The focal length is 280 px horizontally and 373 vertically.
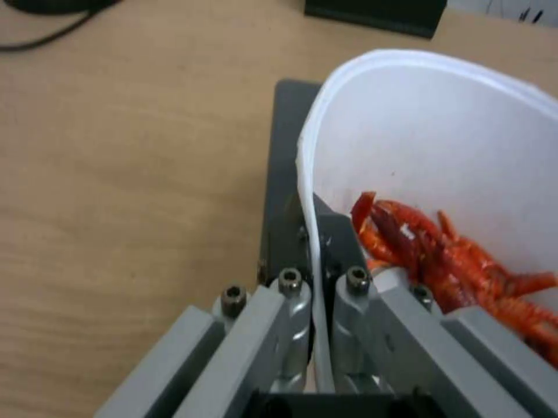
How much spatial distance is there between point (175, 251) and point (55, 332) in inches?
3.22

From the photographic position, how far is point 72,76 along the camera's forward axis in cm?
30.7

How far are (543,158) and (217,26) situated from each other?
375 millimetres

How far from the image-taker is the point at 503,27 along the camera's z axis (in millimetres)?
504

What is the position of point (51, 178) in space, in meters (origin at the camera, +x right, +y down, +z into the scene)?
(-0.193, -0.019, 0.237)

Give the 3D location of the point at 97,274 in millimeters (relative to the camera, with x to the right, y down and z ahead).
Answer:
(-129, 35, 200)

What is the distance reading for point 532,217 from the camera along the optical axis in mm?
187

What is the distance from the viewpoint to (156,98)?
30.3 centimetres

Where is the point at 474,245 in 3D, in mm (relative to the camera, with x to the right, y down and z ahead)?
(145, 21, 207)

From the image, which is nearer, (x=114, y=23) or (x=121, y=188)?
(x=121, y=188)

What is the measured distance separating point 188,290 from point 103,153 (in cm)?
13.8

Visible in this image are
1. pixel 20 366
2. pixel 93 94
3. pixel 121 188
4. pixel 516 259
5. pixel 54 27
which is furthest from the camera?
pixel 54 27

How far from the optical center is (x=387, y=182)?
21.7 centimetres

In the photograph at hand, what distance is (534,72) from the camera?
423 millimetres

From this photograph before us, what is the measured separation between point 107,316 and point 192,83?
0.212 m

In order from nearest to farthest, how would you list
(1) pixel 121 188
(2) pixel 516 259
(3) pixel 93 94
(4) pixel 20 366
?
(4) pixel 20 366, (2) pixel 516 259, (1) pixel 121 188, (3) pixel 93 94

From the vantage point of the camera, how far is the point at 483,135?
0.189m

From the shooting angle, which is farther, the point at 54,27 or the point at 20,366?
the point at 54,27

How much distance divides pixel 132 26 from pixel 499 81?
15.90 inches

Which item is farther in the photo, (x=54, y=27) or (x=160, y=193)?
(x=54, y=27)

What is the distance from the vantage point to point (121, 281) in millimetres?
199

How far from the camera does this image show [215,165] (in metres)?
0.264

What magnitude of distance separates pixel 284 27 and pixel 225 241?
29.4 centimetres
